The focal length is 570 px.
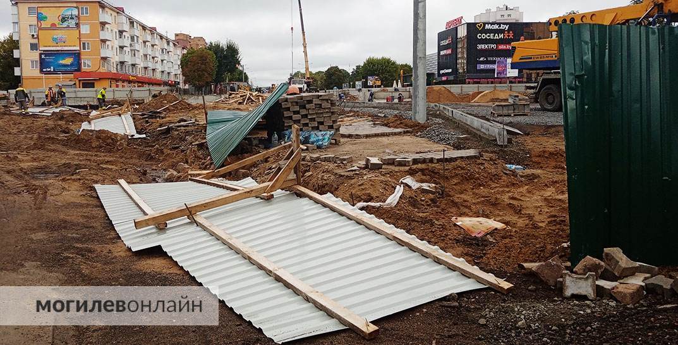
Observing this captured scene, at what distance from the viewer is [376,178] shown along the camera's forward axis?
895 centimetres

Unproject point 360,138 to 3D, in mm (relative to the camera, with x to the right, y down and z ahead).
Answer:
(625, -974, 16656)

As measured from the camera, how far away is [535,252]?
6.19m

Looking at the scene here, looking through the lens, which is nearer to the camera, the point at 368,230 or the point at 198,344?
the point at 198,344

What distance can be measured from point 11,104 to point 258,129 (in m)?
33.2

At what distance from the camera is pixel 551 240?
21.5 ft

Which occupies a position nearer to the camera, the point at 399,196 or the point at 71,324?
the point at 71,324

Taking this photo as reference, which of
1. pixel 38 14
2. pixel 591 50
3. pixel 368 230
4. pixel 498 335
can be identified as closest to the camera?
pixel 498 335

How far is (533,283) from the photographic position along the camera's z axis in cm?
539

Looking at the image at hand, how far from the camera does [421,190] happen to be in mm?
8820

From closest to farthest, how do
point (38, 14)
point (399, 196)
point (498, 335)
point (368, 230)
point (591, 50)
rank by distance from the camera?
point (498, 335) < point (591, 50) < point (368, 230) < point (399, 196) < point (38, 14)

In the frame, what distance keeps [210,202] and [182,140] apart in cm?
1252

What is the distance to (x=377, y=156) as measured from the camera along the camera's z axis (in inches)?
462

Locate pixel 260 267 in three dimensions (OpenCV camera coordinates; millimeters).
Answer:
(-818, 990, 5980)

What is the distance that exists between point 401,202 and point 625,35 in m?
3.74

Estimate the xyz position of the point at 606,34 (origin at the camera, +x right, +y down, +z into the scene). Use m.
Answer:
(2.49, -1.28, 5.33)

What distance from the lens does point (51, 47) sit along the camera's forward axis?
74062 mm

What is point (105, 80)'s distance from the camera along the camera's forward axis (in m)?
74.4

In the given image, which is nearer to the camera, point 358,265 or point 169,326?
point 169,326

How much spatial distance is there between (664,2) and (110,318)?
17.4 meters

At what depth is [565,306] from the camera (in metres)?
4.79

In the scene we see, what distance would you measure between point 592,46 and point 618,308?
7.78 ft

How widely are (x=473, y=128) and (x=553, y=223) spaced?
8.32m
